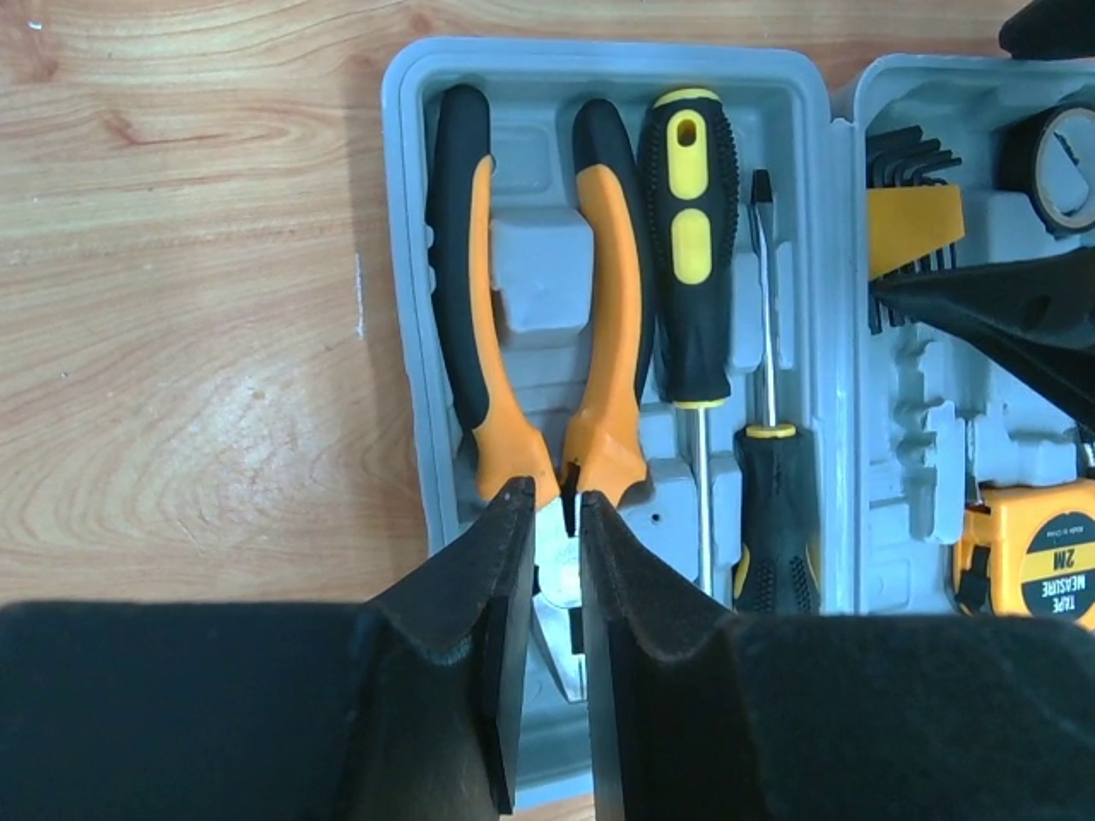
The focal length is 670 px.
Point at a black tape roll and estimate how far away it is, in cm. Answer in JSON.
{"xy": [1023, 171], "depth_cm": 21.2}
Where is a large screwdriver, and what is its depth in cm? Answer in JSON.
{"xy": [686, 153], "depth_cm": 16.9}
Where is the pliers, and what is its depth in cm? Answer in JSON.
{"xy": [603, 454], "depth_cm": 17.4}
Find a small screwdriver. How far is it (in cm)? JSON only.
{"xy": [774, 573], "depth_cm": 19.4}
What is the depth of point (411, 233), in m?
0.155
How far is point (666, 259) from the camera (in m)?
0.176
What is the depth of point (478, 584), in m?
0.089
